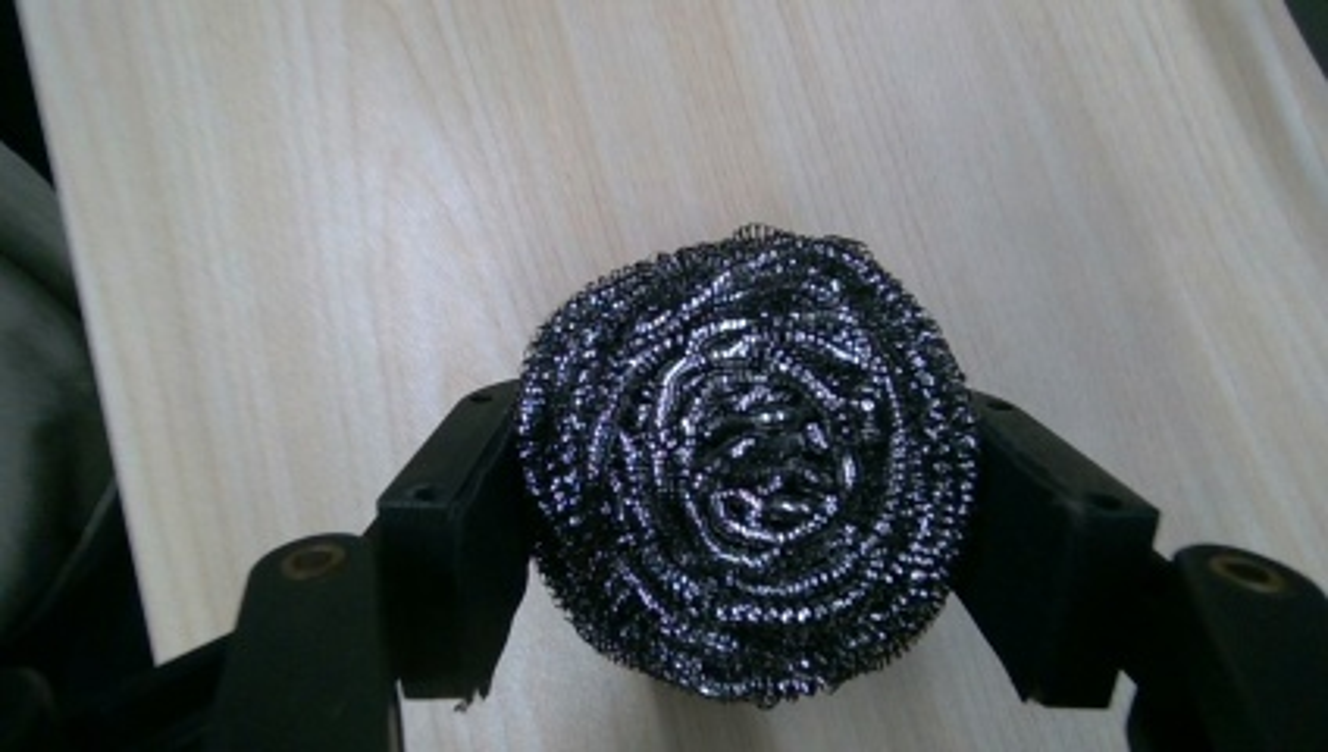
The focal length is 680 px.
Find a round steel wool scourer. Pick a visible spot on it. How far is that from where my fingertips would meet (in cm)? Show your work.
Where the fingertips would meet: pixel (716, 415), depth ≈ 11.2 cm
Round steel wool scourer: pixel (750, 427), depth ≈ 6.3 cm
Ahead = object depth − fingertip depth = 6.3 − 11.2 = -4.9 cm
Right of the fingertips ≈ -0.1 cm
Down from the fingertips ≈ -0.2 cm
Distance = √(ahead² + right² + down²) = √((-4.9)² + (-0.1)² + (-0.2)²) = 4.9 cm
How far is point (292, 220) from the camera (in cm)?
13.2
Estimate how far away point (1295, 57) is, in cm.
12.2
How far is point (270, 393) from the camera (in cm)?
12.9
